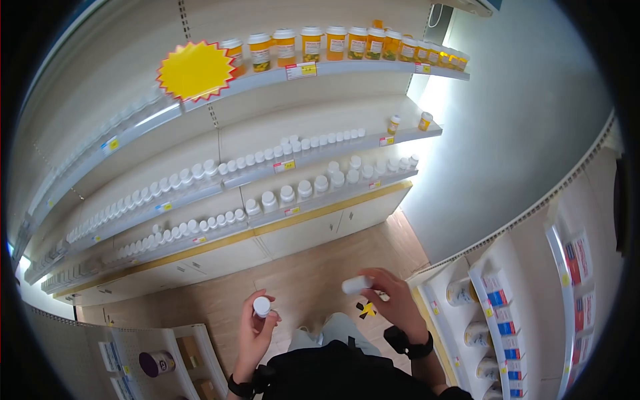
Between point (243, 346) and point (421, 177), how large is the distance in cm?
145.5

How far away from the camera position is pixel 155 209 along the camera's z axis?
51.2 cm

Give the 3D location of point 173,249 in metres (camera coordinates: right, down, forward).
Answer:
(-0.670, 0.206, 0.761)

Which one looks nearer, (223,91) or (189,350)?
(223,91)

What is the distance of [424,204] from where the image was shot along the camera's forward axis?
5.092ft

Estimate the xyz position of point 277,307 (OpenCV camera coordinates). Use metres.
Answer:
(-0.274, 0.698, 1.260)

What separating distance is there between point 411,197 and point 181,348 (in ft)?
6.33

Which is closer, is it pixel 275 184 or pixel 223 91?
pixel 223 91

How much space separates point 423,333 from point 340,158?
2.772 feet

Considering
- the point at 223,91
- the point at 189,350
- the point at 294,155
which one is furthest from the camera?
the point at 189,350

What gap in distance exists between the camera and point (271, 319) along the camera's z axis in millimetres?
294

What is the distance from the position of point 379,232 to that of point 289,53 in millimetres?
1397

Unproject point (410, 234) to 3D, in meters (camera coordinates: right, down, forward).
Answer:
(0.766, 0.241, 1.554)

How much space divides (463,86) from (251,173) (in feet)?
4.09

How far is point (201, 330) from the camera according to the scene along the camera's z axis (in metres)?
0.98

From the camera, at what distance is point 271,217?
0.87m

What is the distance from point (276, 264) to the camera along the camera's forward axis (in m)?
1.41

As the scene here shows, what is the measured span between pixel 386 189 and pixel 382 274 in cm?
82.2

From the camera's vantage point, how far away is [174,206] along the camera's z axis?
53.9 cm

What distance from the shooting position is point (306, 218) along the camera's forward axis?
3.235 feet

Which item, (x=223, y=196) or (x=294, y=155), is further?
(x=223, y=196)

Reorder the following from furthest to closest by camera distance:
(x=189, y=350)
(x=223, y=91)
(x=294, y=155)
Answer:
(x=189, y=350) > (x=294, y=155) > (x=223, y=91)

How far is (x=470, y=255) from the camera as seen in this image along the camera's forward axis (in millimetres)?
770
